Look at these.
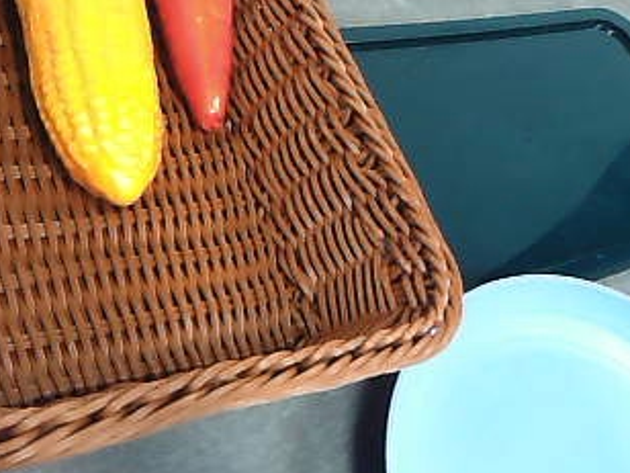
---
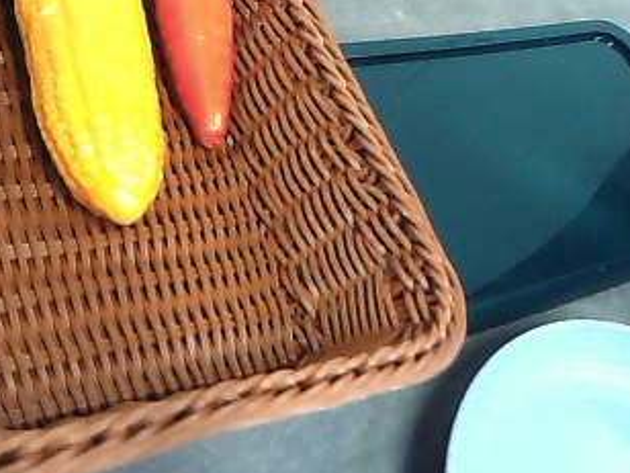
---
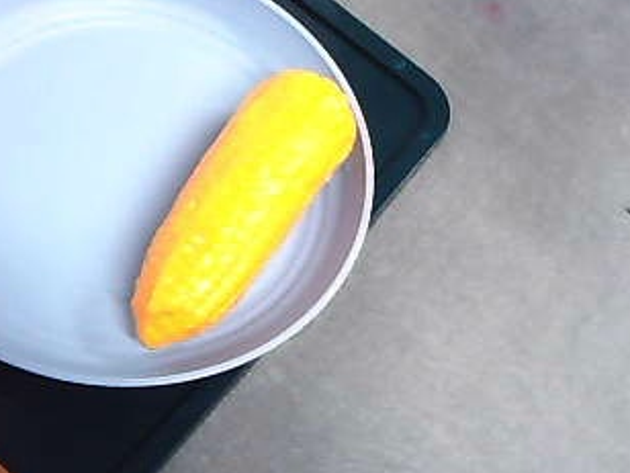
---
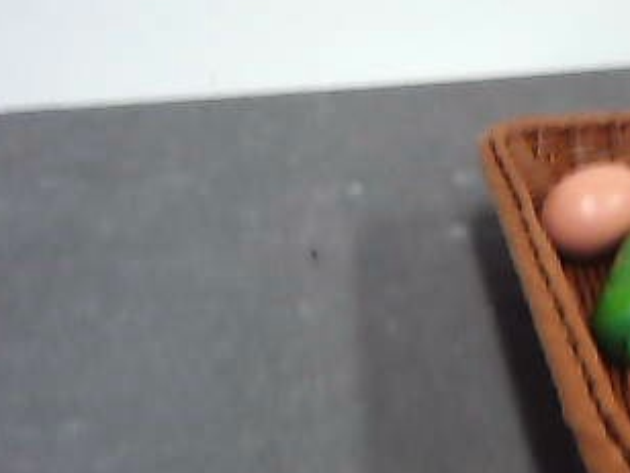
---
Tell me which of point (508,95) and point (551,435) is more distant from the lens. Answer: point (508,95)
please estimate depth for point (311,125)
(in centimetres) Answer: 66.5
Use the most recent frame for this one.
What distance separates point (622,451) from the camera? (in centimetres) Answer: 22.8
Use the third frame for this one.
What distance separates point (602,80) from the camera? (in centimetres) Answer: 50.3
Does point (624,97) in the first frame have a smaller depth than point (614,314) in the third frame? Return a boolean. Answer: false
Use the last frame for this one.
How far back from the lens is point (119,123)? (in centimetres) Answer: 69.9
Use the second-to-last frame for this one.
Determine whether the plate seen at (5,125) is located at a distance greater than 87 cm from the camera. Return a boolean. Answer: false
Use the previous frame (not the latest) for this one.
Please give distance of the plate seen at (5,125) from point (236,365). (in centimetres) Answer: 15.0
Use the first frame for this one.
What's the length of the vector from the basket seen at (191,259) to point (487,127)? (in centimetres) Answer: 18.9
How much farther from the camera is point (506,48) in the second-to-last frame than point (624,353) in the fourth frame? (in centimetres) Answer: 16.5
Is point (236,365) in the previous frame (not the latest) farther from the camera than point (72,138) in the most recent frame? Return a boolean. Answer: false
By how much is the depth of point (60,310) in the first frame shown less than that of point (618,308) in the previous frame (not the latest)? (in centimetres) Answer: 10.4
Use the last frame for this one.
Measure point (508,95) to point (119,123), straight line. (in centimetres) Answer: 28.3
